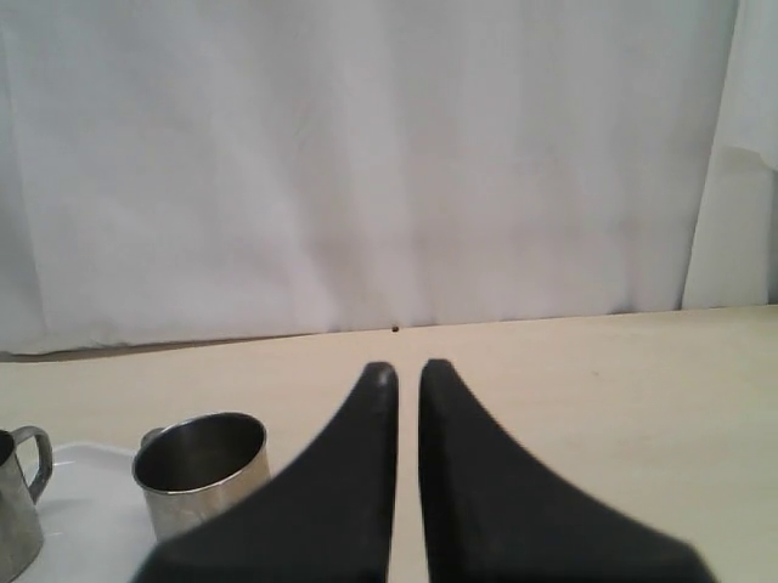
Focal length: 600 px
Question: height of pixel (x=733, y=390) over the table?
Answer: It's 0 millimetres up.

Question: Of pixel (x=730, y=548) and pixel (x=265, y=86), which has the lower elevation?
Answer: It's pixel (x=730, y=548).

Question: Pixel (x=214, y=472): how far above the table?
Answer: It's 34 millimetres up.

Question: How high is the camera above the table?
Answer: The camera is at 302 millimetres.

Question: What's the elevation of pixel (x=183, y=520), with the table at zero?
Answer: Its height is 58 millimetres.

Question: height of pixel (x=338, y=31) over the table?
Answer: Its height is 343 millimetres.

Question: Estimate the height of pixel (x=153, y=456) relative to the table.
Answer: It's 74 millimetres up.

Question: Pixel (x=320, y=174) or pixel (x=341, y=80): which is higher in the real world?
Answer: It's pixel (x=341, y=80).

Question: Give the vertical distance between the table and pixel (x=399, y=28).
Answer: It's 342 millimetres up.

